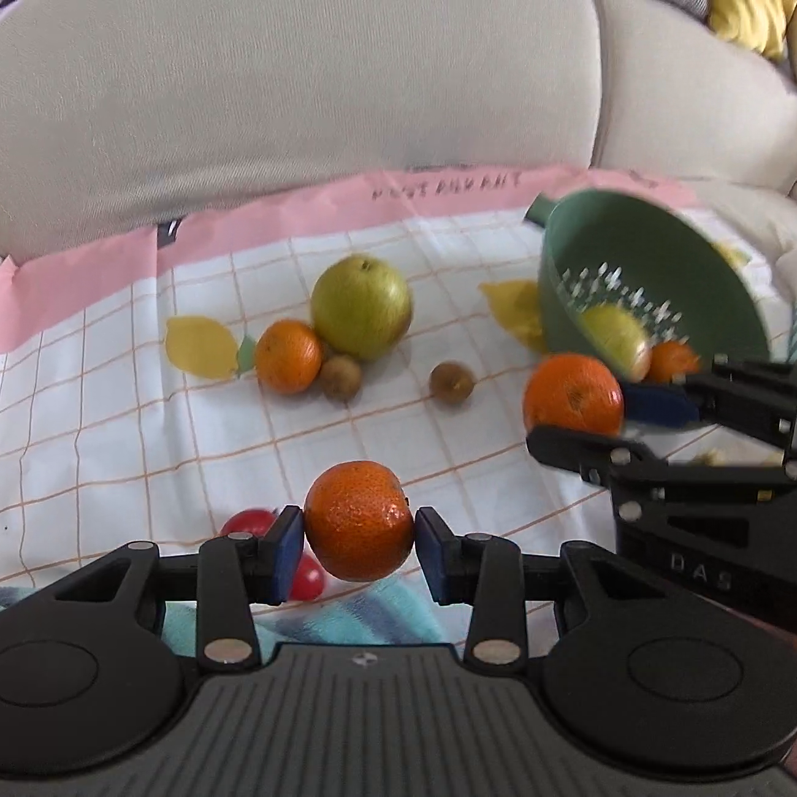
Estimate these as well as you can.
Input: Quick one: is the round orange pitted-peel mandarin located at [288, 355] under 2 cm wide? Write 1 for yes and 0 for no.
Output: 0
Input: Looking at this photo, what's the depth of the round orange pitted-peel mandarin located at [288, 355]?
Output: 26.5 cm
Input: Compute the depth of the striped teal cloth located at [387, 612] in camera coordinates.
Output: 21.8 cm
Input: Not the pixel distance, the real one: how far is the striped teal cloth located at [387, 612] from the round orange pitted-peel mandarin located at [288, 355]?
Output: 15.4 cm
